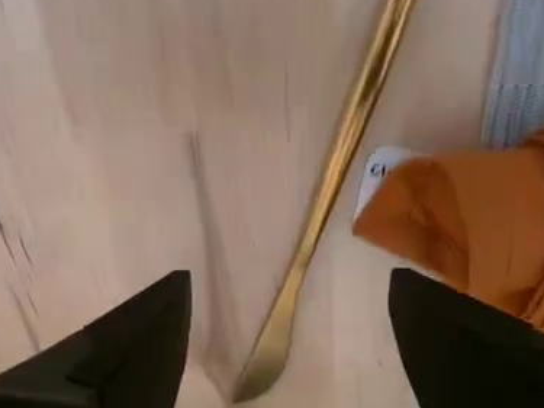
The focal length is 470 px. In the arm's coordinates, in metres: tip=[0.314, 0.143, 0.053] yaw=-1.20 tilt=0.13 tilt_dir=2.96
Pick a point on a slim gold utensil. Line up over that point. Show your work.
Slim gold utensil: pixel (343, 163)
Going straight down, the gripper lands at: (293, 194)
Error right in the image ~ 0.015 m
Error up in the image ~ 0.012 m
Image right, in the arm's axes = (cos(yaw), sin(yaw)) = (cos(-1.20), sin(-1.20)) = (0.362, -0.932)
Image up, in the arm's axes = (-sin(yaw), cos(yaw)) = (0.932, 0.362)
Move = error right * image right + error up * image up = 0.015 * (0.362, -0.932) + 0.012 * (0.932, 0.362) = (0.017, -0.010) m
New position = tip + move = (0.314, 0.143) + (0.017, -0.010) = (0.331, 0.133) m
Length of the move = sqrt(0.017**2 + (-0.010)**2) = 0.01972 m
Lined up before the move (within 0.02 m)? 0.01972 < 0.02, so yes
